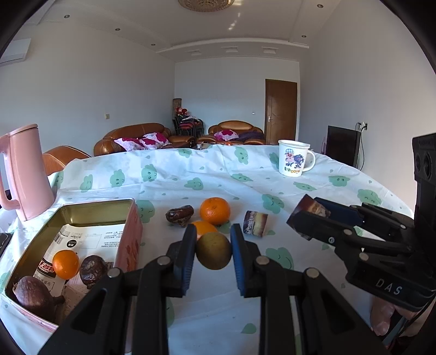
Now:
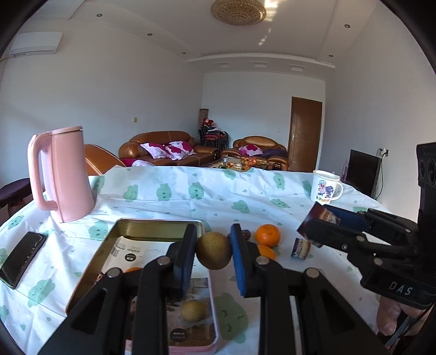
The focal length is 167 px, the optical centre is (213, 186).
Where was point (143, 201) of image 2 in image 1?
[97, 190]
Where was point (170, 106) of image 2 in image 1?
[142, 99]
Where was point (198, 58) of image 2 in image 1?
[168, 49]
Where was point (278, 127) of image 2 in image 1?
[253, 110]
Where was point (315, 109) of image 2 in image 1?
[290, 90]
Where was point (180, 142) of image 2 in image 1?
[154, 134]
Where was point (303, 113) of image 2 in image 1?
[278, 94]
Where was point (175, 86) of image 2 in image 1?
[146, 79]
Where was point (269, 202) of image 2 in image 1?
[228, 177]
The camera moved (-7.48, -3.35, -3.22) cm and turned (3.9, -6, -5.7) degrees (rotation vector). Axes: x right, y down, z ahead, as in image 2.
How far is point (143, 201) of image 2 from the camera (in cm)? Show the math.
Same point in image 1: (97, 190)
Lens distortion: too large to triangulate
Depth by eye ≈ 41.4 cm
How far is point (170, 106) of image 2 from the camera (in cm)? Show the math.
Same point in image 1: (142, 99)
Lens distortion: too large to triangulate
Depth by eye ≈ 343.2 cm
